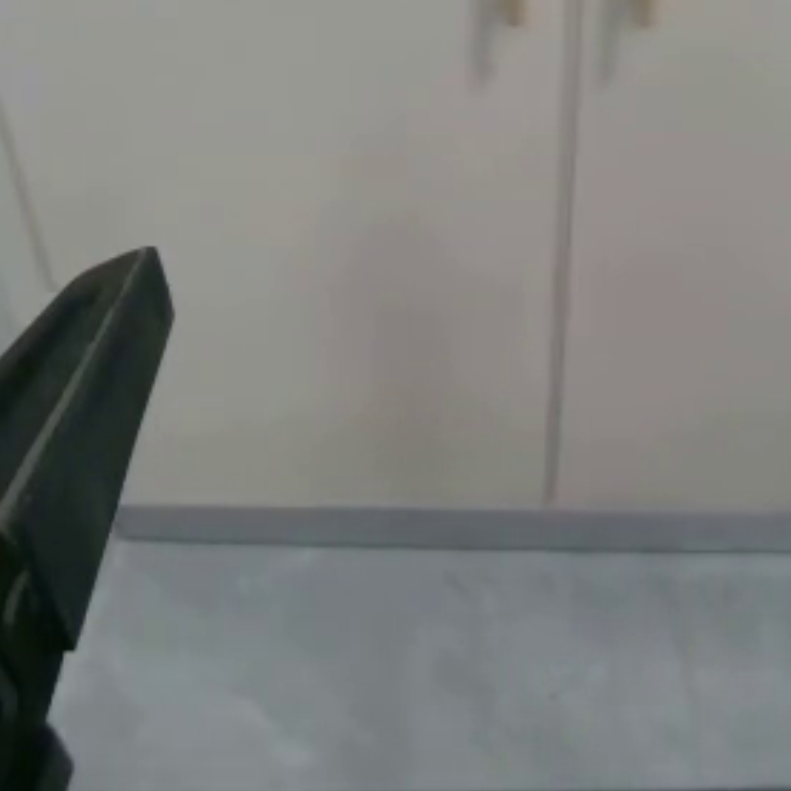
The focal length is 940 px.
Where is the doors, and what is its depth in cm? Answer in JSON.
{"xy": [394, 161], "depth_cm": 68.0}
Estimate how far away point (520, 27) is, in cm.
62.1
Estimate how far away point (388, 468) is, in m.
0.852
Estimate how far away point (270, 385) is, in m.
0.800
